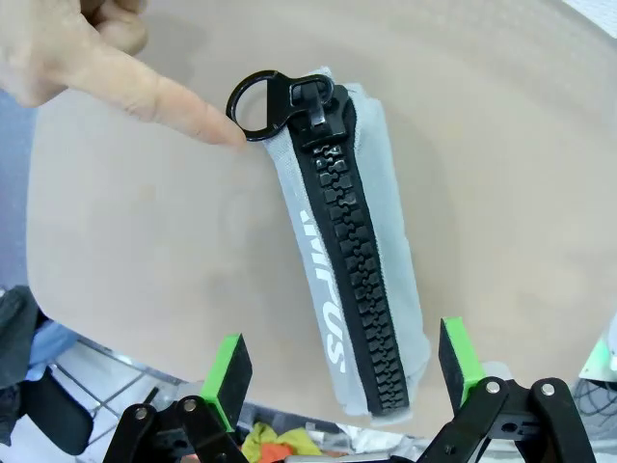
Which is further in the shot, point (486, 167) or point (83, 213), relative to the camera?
point (83, 213)

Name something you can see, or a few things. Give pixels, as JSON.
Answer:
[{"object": "grey zip bag", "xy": [381, 206]}]

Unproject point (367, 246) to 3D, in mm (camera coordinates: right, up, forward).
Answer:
(27, -4, 161)

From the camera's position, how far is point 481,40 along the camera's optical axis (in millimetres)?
212

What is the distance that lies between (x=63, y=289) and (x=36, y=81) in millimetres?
256

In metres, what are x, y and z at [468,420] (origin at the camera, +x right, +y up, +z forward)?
(0.040, -0.046, 0.074)

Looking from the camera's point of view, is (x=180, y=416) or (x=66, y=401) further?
(x=66, y=401)

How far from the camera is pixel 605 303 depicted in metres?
0.26

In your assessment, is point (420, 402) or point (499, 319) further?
point (420, 402)

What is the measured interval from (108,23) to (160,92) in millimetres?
53

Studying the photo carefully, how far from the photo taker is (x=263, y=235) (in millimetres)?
260

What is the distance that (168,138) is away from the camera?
245 millimetres

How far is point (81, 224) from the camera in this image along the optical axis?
26.7cm

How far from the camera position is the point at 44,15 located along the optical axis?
0.09m

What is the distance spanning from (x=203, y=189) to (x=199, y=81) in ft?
0.27

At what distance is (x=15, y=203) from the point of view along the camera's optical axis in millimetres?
1259

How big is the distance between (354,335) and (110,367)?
1698 mm

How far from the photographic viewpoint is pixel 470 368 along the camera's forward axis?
0.10 m
